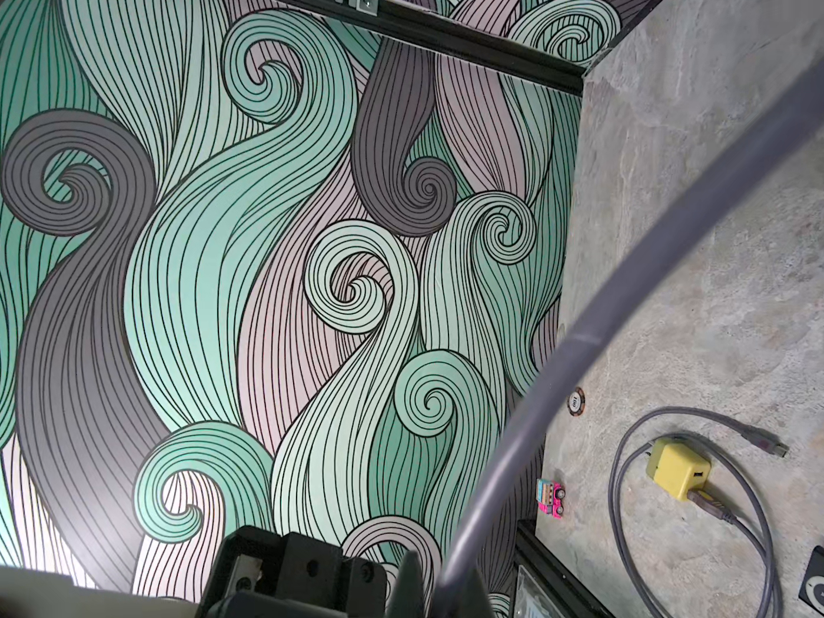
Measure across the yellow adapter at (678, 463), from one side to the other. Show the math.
True span: about 4.3 cm
Edges: (662, 487), (689, 448)
Span in pixels = sqrt((689 - 662)^2 + (487 - 448)^2) = 47 px
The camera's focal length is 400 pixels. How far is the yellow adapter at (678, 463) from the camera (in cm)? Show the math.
Depth = focal length * true span / span in pixels = 400 * 4.3 / 47 = 36.6 cm
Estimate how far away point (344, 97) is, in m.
0.580
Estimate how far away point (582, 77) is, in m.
0.654
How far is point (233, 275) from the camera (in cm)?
55.6
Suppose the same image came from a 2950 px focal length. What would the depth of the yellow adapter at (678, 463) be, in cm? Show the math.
Depth = focal length * true span / span in pixels = 2950 * 4.3 / 47 = 269.9 cm
